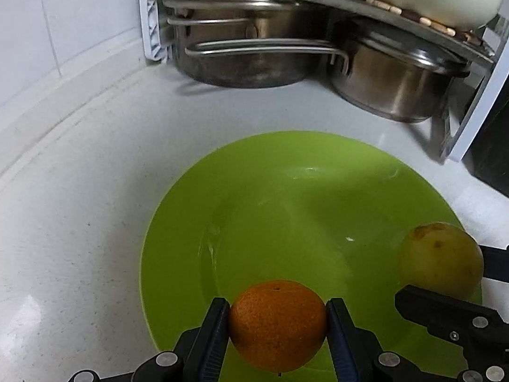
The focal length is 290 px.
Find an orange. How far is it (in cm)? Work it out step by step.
Pixel: (276, 320)
Edge pixels: (228, 326), (326, 326)
Apparent span = 326 - 228 = 98 px
Physical span ≈ 3.7 cm
Distance = focal length × physical span / apparent span = 290 × 3.7 / 98 = 10.9 cm
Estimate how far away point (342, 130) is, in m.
0.273
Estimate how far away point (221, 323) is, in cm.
10.0
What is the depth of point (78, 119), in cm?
25.7
